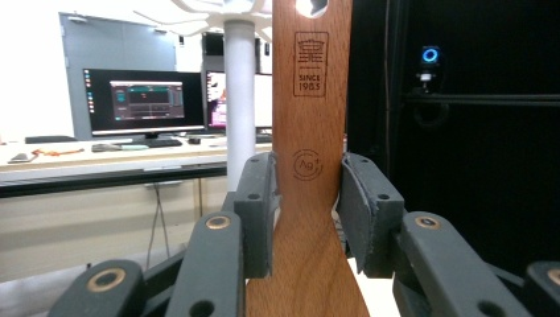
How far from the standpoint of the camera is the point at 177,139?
1.784 metres

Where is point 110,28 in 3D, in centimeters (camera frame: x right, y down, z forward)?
(-232.1, -178.0, 387.9)

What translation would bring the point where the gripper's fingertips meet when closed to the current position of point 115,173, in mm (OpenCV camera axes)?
(-609, 47, 924)

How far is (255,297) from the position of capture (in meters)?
0.111

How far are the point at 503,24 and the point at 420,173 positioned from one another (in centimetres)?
74.8

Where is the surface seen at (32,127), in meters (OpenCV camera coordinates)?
(-3.044, -0.386, 3.489)

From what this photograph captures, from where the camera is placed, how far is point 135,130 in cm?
166.5

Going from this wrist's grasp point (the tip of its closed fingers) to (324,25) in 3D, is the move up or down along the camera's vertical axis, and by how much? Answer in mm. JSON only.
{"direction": "up", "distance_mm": 52}

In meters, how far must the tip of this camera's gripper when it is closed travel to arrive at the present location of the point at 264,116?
1.941

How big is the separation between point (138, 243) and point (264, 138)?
97.2cm

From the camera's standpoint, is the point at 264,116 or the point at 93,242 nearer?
the point at 93,242

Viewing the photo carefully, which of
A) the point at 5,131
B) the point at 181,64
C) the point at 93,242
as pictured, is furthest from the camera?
the point at 181,64

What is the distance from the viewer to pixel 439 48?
1366 mm

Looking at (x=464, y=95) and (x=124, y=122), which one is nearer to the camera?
(x=464, y=95)

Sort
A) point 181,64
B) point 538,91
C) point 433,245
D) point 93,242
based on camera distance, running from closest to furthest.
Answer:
1. point 433,245
2. point 538,91
3. point 93,242
4. point 181,64

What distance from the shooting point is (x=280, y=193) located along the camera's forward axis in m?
0.109

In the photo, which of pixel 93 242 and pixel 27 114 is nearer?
pixel 93 242

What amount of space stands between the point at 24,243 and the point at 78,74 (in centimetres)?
335.1

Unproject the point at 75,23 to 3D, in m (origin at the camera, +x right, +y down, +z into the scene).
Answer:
(-2.652, -1.761, 3.687)

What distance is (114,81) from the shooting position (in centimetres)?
157.5

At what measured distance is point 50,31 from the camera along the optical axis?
3.488 meters

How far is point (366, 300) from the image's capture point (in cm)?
53.7

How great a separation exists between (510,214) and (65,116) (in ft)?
14.913

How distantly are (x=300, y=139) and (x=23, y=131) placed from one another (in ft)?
15.057

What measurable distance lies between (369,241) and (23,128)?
461.8 centimetres

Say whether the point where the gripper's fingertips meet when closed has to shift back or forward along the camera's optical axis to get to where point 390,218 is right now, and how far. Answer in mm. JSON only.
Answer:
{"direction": "back", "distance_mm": 36}

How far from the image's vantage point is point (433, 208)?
4.851 ft
